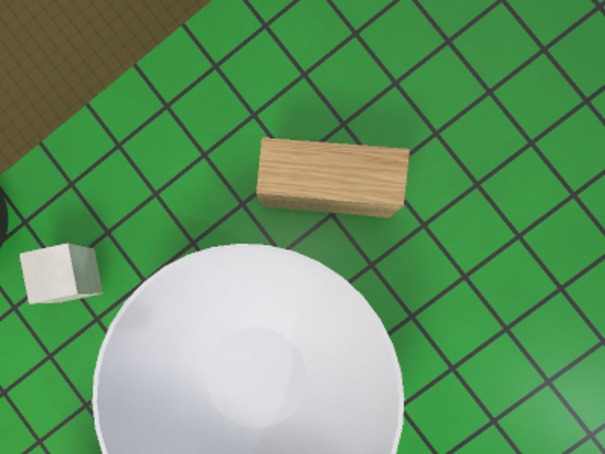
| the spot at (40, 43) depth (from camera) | 40.4 inches. |
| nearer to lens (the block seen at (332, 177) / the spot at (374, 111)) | The block seen at (332, 177). |
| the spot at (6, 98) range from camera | 39.4 inches. |
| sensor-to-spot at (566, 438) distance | 11.4 inches. |
